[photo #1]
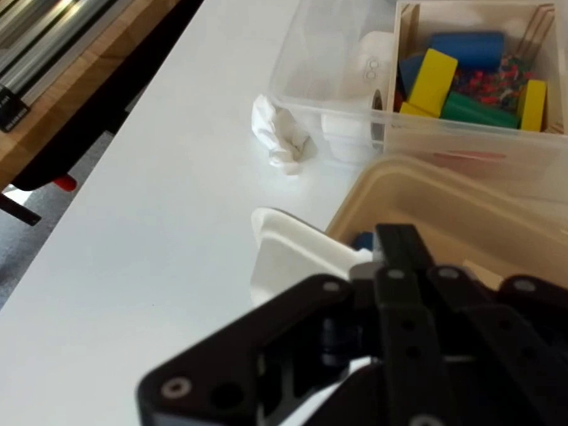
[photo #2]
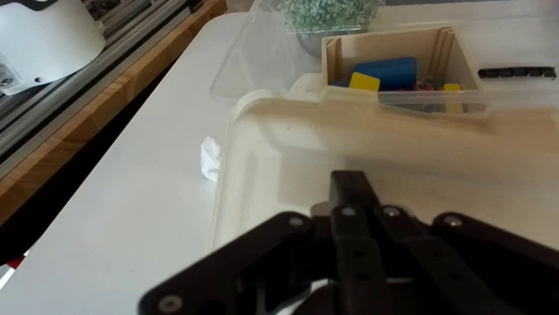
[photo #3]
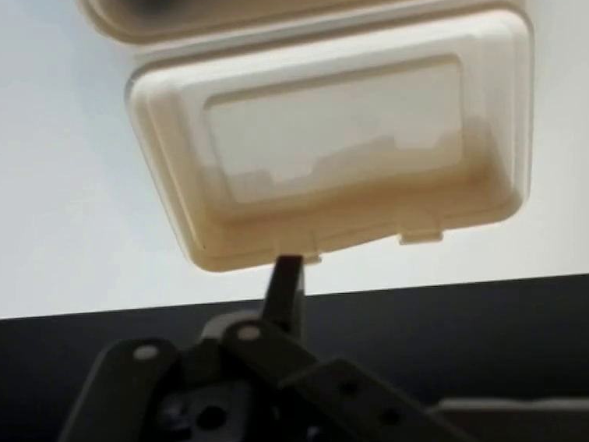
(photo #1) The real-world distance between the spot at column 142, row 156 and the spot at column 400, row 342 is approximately 16.5 inches.
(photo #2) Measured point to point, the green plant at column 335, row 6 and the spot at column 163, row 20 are 15.9 inches apart.
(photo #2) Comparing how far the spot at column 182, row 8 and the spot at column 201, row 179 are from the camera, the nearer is the spot at column 201, row 179.
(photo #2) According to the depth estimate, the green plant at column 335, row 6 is 14.9 inches from the camera.
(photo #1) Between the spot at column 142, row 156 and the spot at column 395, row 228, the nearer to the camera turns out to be the spot at column 395, row 228.
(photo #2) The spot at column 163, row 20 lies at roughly 26.3 inches from the camera.
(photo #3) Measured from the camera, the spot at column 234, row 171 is 15.2 inches away.
